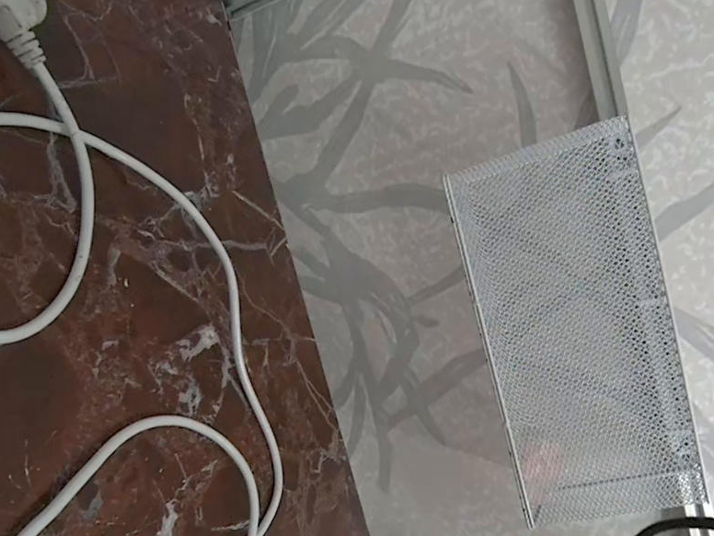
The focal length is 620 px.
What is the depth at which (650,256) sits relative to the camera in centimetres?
58.9

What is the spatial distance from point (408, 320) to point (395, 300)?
0.088ft

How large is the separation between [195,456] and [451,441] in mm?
347

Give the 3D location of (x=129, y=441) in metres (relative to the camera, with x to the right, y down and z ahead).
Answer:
(-0.153, 0.114, 0.444)

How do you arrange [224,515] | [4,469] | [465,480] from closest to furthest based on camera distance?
1. [4,469]
2. [224,515]
3. [465,480]

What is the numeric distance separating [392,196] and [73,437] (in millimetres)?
441

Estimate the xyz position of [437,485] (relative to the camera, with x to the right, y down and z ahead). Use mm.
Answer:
(102, 257, 745)

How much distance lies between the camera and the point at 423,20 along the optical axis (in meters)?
0.721

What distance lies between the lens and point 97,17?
546 mm

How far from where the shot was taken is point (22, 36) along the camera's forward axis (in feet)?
1.465

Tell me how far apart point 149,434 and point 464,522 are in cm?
43.3

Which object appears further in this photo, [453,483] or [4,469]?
[453,483]

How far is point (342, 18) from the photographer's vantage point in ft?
2.490

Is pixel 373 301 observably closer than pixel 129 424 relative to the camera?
No

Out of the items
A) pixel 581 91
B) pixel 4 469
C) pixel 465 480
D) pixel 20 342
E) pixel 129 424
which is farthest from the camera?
pixel 465 480

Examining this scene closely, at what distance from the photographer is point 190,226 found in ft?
1.876

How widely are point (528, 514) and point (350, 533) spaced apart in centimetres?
20.1

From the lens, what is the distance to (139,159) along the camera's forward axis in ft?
1.768

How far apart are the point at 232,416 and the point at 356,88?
39.2cm

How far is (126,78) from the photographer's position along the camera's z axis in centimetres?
55.7

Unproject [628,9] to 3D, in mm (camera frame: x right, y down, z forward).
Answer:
(282, -245, 635)

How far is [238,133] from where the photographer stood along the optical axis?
68.3 cm

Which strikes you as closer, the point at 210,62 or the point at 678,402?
the point at 678,402
